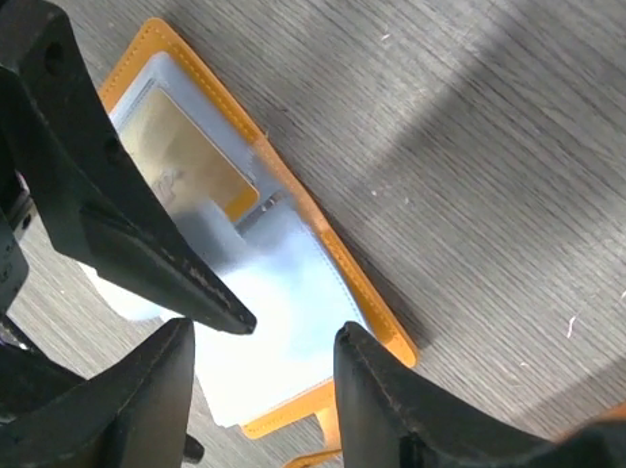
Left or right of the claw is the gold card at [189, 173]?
My answer: left.
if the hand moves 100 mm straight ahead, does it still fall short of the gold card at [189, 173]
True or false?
False
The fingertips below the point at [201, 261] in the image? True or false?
True.
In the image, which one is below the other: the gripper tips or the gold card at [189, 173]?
In the image, the gripper tips are below the gold card at [189, 173].
